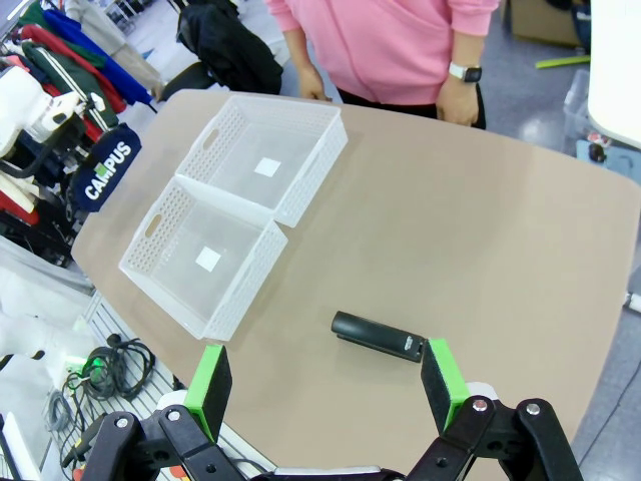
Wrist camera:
The camera is separated from the surface at [369, 234] by 53.9 centimetres.
From the lens, the surface at [132, 227] is about 79.3 centimetres away.
In this photo, of the surface at [124, 59] and the surface at [184, 368], the one closer to the camera is the surface at [184, 368].
